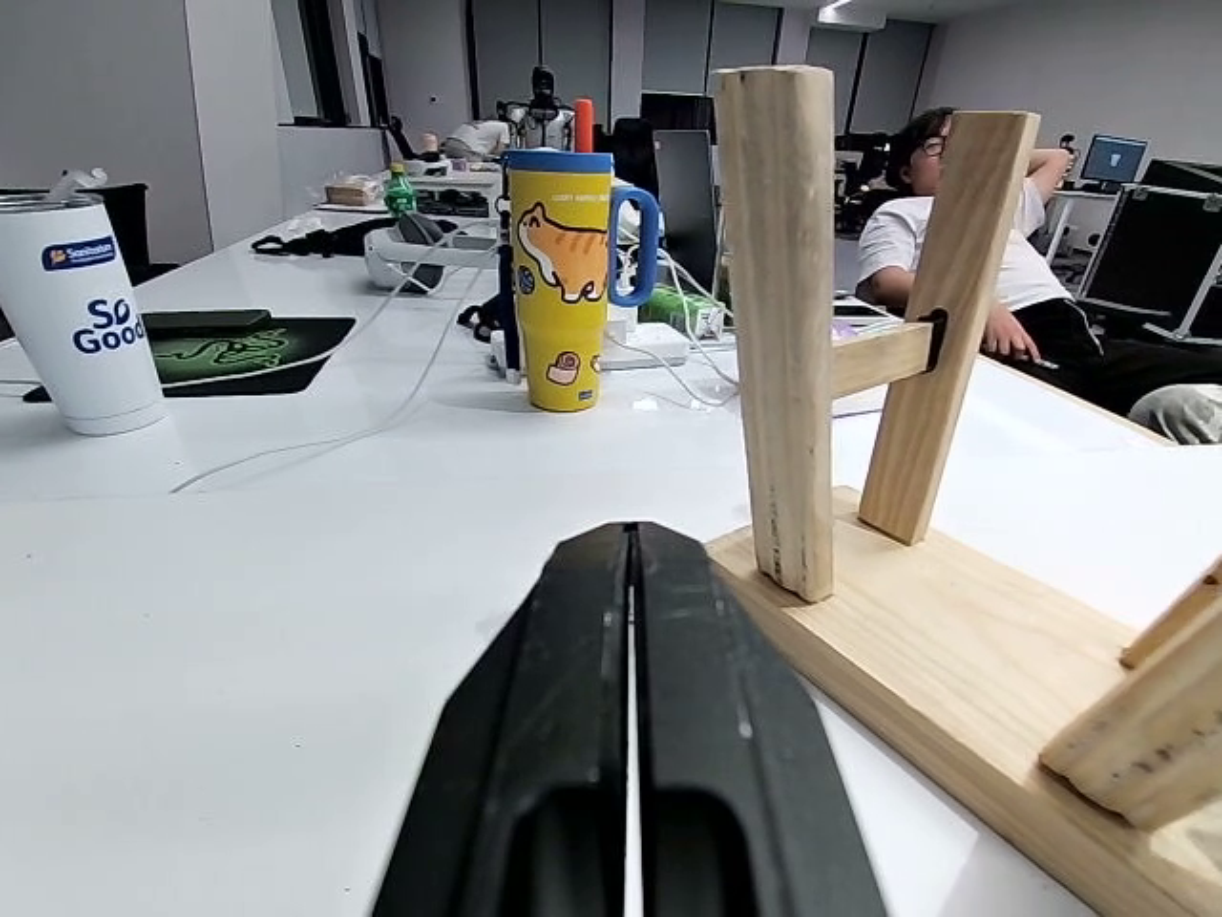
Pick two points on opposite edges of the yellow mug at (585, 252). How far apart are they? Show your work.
Actual span ≈ 20.1 cm
Opposite edges: (580, 154), (595, 404)
Apparent span = √((595 - 580)² + (404 - 154)²) = 250 px
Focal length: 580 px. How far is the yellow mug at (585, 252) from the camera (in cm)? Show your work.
Distance = focal length × actual span / apparent span = 580 × 20.1 / 250 = 46.6 cm
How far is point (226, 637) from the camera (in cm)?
27.4
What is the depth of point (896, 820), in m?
0.209
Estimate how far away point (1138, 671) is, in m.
0.169
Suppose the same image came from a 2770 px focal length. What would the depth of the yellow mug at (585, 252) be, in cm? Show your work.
Distance = focal length × actual span / apparent span = 2770 × 20.1 / 250 = 222.7 cm
